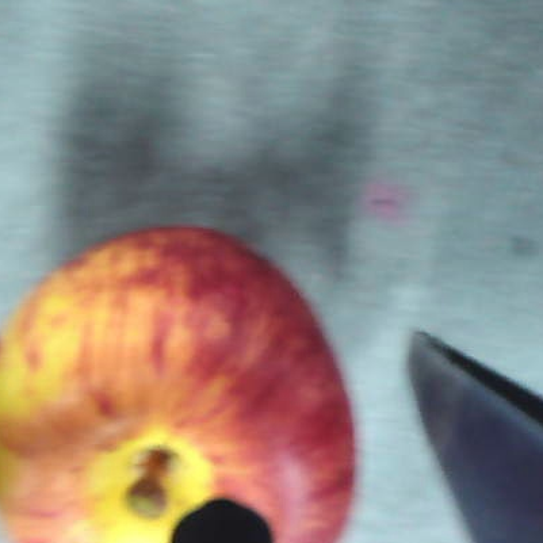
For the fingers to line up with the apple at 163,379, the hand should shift 0.8 cm to the left.
